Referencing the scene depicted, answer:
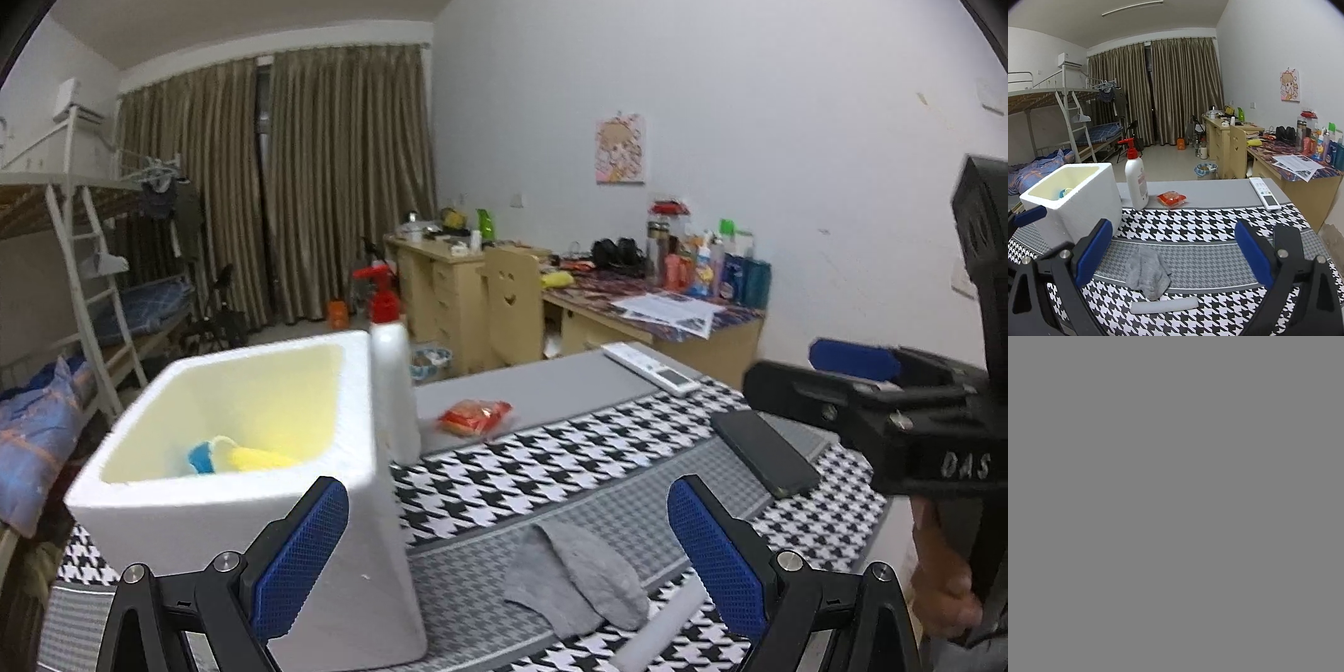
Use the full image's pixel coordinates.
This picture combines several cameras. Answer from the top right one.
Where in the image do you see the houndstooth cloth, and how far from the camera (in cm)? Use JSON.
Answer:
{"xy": [1198, 227], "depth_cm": 35.8}

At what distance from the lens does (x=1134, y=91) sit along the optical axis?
3.49 m

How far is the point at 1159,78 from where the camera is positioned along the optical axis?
3364 millimetres

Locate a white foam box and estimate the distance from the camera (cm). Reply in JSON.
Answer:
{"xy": [1074, 204], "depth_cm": 21.9}

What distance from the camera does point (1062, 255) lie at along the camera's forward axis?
5.9cm

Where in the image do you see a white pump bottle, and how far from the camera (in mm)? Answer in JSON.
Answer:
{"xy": [1135, 181], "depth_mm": 401}

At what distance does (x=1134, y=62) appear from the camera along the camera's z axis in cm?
319.3

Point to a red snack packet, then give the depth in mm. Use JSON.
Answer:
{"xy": [1171, 199], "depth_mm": 437}

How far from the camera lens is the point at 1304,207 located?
0.60 m

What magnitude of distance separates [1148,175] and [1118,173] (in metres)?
0.55

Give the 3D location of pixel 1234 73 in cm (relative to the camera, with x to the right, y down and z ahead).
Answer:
(107.7, -173.4, 239.5)

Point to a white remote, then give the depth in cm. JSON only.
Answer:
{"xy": [1264, 194], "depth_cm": 42.9}

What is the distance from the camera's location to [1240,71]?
6.987 feet

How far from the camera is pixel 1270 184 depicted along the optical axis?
51.5cm

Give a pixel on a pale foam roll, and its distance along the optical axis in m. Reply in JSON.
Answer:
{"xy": [1163, 305], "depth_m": 0.177}

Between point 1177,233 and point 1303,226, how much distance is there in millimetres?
341

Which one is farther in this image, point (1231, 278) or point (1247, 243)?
point (1231, 278)

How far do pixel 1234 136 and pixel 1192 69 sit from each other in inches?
117.40

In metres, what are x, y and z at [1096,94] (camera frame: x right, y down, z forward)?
(-1.627, -1.549, 2.741)

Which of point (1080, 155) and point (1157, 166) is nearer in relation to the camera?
point (1080, 155)

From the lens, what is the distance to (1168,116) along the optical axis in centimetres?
368.0

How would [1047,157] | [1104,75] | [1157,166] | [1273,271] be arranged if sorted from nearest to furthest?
[1273,271] → [1047,157] → [1157,166] → [1104,75]

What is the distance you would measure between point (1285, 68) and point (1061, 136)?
374.1cm
